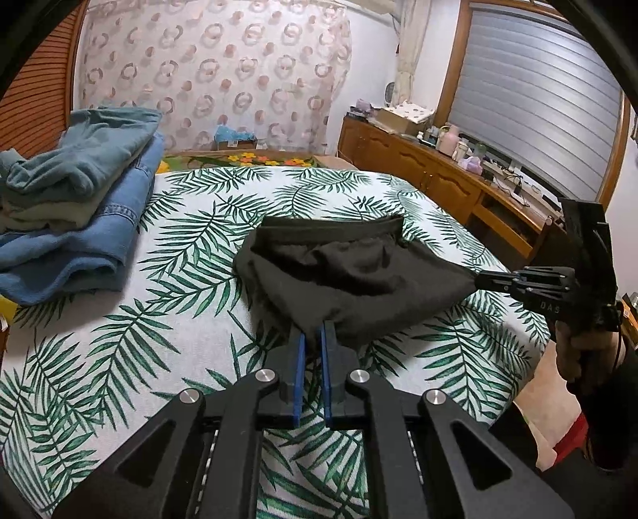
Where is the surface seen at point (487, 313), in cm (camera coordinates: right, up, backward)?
(20.0, -5.0, -22.7)

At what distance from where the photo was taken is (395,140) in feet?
4.86

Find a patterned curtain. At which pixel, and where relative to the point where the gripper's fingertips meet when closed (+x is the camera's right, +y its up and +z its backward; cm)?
(223, 75), offset (-65.9, 146.9, -119.2)

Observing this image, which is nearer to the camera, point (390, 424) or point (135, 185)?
point (390, 424)

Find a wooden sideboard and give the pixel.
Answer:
[430,179]

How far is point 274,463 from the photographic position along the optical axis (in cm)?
10.2

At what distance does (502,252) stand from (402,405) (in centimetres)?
153.6

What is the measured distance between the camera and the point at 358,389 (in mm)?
72

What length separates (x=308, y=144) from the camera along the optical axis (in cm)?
192.1

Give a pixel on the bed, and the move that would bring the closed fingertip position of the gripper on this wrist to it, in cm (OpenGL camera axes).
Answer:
(119,351), offset (-13.1, -2.1, 0.7)

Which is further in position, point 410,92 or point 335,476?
point 410,92

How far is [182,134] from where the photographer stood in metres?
1.50

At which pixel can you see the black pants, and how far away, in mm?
[351,279], 144 mm

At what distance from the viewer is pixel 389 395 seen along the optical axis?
67 mm

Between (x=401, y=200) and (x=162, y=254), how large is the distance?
375mm

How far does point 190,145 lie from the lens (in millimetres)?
1587

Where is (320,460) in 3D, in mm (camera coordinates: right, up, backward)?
(4, -106, -107)

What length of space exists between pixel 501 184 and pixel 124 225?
1718mm

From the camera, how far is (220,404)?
0.07 m

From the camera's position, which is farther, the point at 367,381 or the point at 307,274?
the point at 307,274

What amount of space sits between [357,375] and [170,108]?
6.731ft
